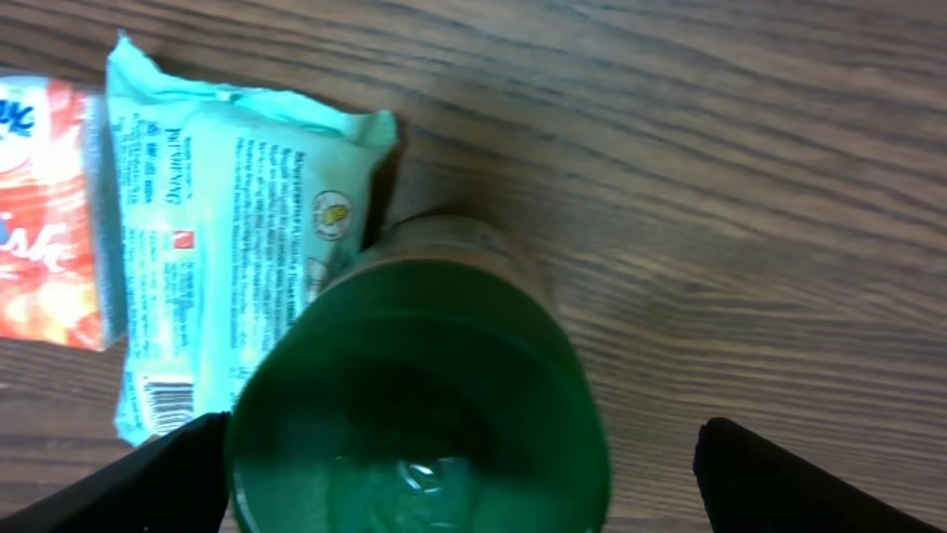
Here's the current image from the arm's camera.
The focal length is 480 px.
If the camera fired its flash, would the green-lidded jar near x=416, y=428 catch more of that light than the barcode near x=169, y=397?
yes
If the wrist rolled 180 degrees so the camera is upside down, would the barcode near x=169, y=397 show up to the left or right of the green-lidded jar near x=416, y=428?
right
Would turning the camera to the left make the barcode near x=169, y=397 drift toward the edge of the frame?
no
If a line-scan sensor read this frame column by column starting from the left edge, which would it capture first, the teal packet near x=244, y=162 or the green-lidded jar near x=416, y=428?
the teal packet
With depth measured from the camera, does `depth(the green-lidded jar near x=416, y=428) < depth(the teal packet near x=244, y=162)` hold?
yes
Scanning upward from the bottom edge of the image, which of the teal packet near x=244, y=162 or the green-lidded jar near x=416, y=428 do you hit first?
the green-lidded jar
